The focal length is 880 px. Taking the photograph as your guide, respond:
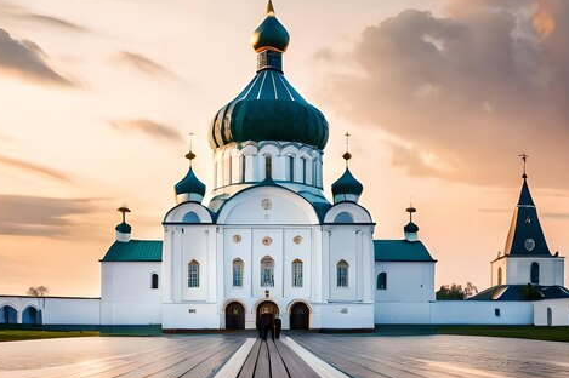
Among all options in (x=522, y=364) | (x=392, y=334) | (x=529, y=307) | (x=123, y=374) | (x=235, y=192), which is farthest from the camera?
(x=529, y=307)

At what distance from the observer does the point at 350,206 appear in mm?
52665

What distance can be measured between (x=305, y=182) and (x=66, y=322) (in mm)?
18889

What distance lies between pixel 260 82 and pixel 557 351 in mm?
38461

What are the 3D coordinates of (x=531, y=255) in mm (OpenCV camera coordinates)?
(20171, 5385, 72216)

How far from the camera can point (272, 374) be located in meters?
13.6

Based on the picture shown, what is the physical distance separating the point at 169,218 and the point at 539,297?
97.9 ft

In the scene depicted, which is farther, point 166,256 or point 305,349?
point 166,256

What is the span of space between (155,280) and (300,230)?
12.3 metres

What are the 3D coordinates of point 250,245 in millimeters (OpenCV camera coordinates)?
(-1999, 3315, 51683)

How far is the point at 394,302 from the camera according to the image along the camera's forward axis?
195ft

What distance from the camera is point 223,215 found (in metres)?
51.8

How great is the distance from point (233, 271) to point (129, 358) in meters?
32.8

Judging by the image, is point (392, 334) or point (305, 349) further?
point (392, 334)

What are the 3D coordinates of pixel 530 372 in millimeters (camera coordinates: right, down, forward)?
(3818, 2849, 13779)

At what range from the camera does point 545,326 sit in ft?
196

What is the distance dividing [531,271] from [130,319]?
33301mm

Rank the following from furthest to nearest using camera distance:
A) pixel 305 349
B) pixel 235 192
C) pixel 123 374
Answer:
pixel 235 192 → pixel 305 349 → pixel 123 374

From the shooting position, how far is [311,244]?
5191 cm

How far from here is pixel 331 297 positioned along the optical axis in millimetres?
51510

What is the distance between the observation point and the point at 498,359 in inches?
715

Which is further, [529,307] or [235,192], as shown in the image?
[529,307]

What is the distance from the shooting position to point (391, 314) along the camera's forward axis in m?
59.3
